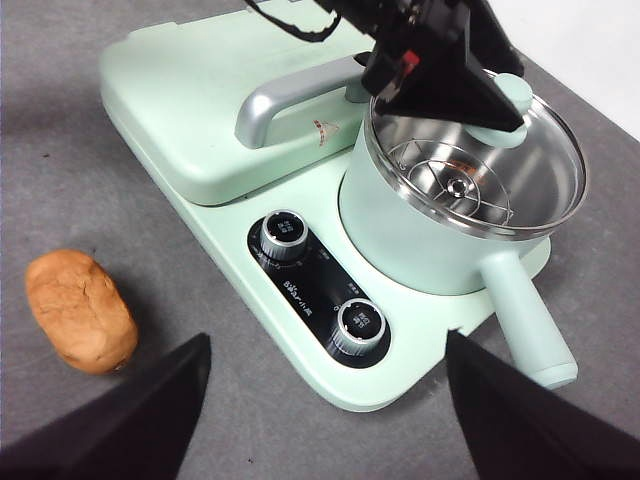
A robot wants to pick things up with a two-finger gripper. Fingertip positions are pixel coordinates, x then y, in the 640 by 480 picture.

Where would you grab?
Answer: [[32, 348], [135, 292]]

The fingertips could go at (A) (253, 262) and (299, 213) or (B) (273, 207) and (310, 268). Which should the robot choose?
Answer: B

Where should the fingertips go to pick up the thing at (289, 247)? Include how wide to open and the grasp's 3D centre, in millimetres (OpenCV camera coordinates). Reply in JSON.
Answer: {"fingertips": [[256, 203], [311, 279]], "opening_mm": 76, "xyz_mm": [-33, 1, 333]}

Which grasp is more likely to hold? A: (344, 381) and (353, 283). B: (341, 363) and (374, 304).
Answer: B

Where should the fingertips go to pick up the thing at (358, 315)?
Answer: [[322, 307], [388, 354]]

